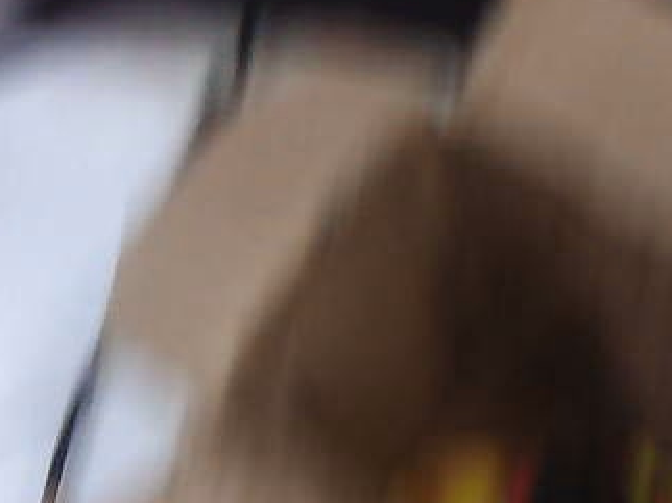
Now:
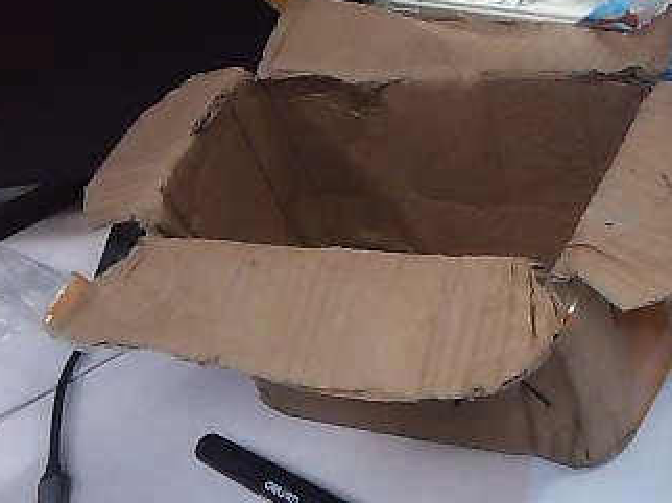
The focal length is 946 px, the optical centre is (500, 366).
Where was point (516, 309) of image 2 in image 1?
out of view
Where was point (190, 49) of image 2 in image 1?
out of view
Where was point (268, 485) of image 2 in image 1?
out of view
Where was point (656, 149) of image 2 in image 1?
out of view
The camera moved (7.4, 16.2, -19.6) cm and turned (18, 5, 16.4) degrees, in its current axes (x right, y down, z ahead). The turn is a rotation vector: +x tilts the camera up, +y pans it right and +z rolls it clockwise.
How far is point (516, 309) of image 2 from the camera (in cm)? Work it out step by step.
In image 1: out of view, so can't triangulate
Depth by eye: about 32.1 cm
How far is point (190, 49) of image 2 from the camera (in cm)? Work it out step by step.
In image 1: out of view, so can't triangulate
Depth by eye: about 55.8 cm
